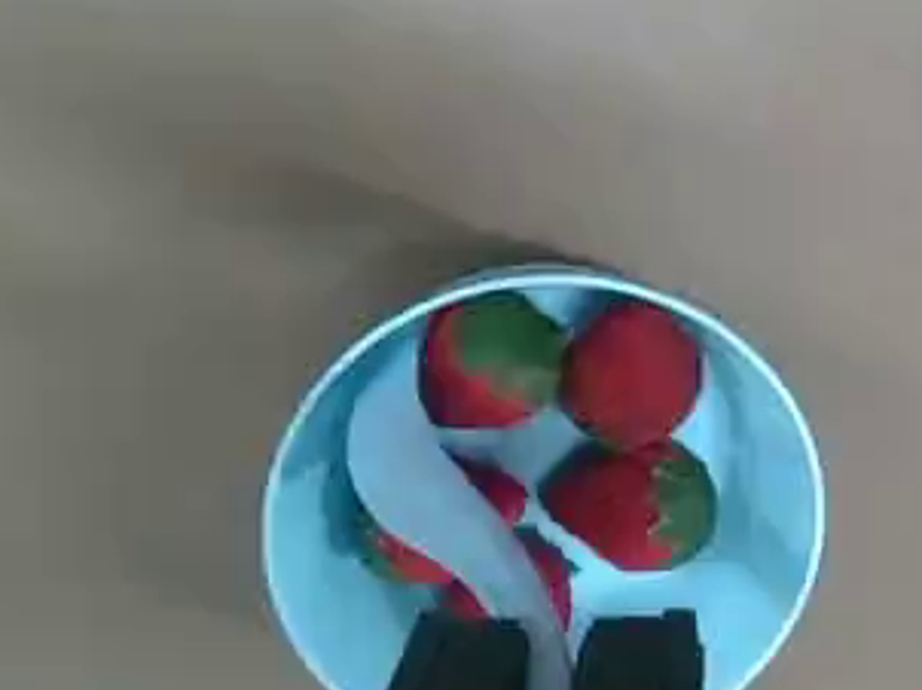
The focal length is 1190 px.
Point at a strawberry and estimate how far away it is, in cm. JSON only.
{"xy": [639, 505], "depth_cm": 26.7}
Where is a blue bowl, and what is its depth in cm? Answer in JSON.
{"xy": [349, 618], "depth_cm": 26.3}
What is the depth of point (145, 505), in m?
0.286
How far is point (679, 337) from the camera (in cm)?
26.2
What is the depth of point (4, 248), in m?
0.262
